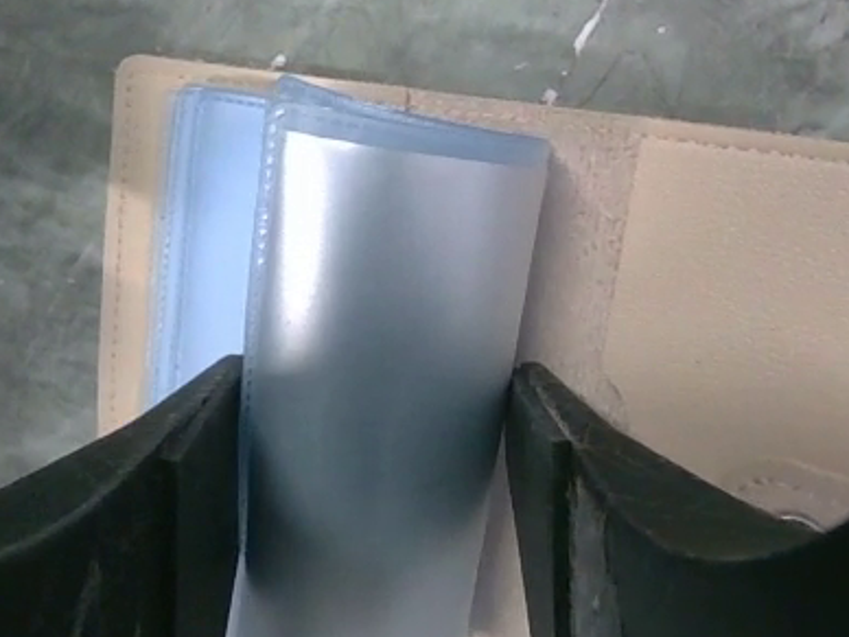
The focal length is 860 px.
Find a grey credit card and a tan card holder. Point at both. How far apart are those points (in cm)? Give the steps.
Grey credit card: at (388, 259), depth ~ 11.6 cm
Tan card holder: at (817, 281), depth ~ 14.3 cm
Offset across the image ~ 7.1 cm
Depth offset = 14.3 - 11.6 = 2.7 cm
Distance = sqrt(offset across the image**2 + depth offset**2) = sqrt(7.1**2 + 2.7**2) = 7.6 cm
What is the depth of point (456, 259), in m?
0.12
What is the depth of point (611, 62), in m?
0.15
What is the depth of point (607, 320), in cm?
15.2
